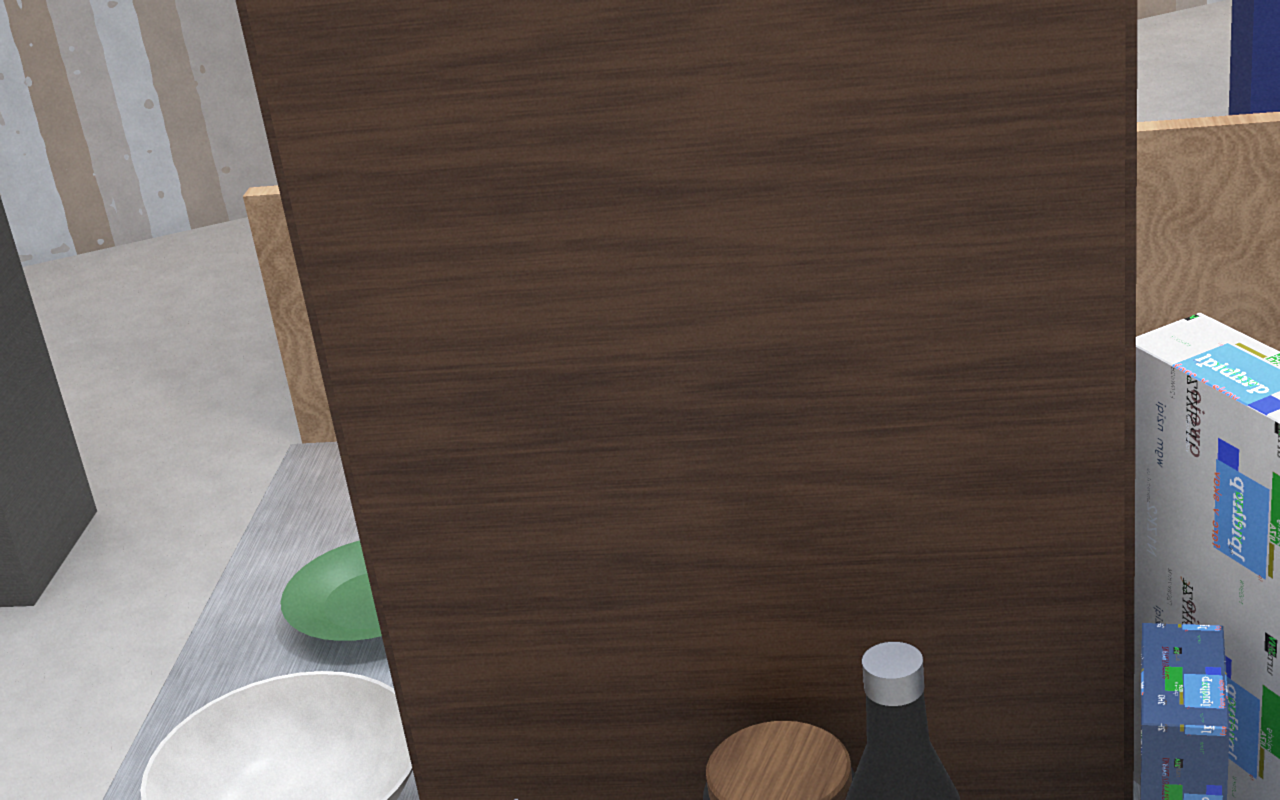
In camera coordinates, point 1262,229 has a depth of one thousand five hundred fifty-two millimetres.
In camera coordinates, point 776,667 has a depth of one thousand ninety-seven millimetres.
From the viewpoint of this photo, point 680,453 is one thousand thirty-two millimetres away.
